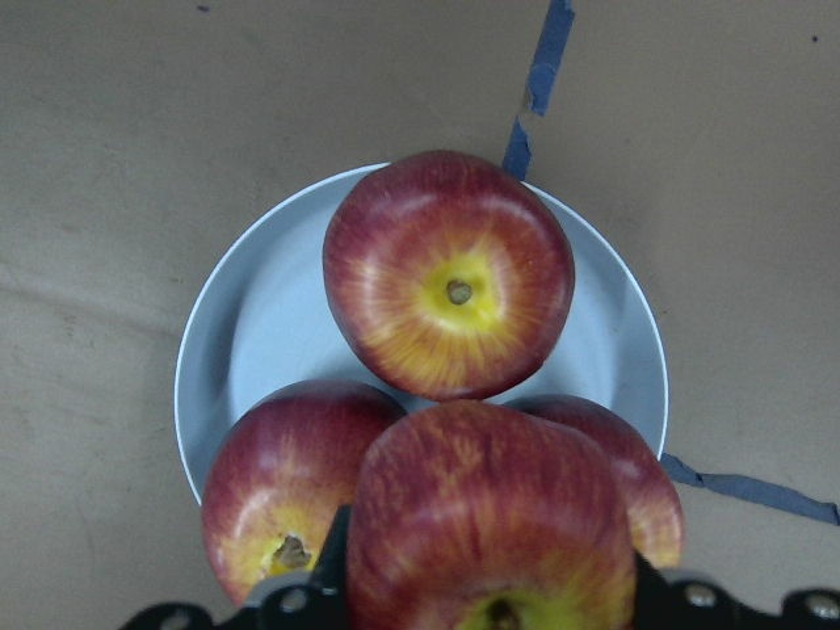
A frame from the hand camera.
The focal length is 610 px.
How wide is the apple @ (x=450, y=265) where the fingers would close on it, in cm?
About 7.5 centimeters
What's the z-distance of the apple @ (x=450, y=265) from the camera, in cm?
About 16.7 centimeters
